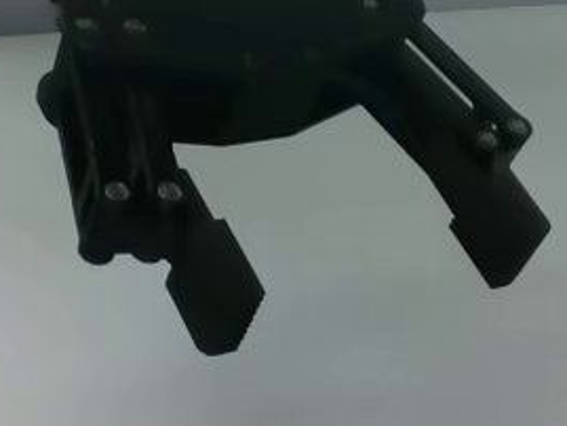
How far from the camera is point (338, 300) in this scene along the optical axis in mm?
527

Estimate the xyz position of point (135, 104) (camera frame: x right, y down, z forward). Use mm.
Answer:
(-33, -24, 284)

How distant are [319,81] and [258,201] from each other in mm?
300

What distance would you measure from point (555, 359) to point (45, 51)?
0.38 meters

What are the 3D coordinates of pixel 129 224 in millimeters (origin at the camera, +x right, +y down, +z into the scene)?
(-34, 3, 278)

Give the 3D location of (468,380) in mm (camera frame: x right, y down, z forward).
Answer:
(69, 62, 484)

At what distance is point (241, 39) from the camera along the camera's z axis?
0.28 meters

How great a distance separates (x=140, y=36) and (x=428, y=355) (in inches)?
9.95

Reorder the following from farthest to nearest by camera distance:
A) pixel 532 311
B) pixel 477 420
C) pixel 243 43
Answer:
pixel 532 311 > pixel 477 420 > pixel 243 43

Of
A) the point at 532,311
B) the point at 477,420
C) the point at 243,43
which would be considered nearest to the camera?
the point at 243,43

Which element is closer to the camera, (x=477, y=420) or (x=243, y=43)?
(x=243, y=43)

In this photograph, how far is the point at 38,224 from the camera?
1.884 ft

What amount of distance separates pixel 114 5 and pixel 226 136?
43mm

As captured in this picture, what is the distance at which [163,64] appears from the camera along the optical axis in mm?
279

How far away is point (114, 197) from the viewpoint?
0.28 meters

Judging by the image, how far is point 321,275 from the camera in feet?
1.78

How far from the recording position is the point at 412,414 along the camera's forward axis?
0.47 meters

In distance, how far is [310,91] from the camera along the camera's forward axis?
0.30 meters

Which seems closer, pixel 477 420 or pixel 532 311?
pixel 477 420

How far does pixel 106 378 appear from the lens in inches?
18.84

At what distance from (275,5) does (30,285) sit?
27.3cm

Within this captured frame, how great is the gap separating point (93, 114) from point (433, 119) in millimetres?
81
